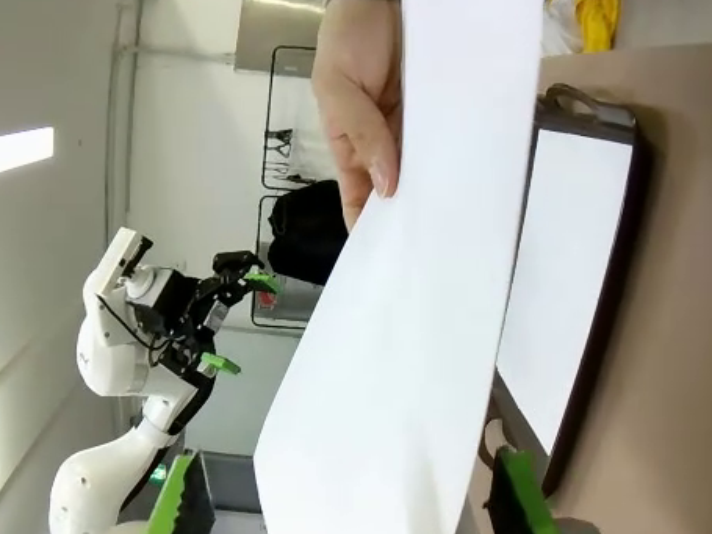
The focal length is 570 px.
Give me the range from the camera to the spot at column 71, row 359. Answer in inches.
around 136.7 in
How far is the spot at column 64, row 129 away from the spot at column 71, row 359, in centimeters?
around 153.6 cm
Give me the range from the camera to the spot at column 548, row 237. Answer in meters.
around 0.573 m
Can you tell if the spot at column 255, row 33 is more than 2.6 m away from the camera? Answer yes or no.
yes
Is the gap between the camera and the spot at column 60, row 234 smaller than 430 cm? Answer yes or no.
yes
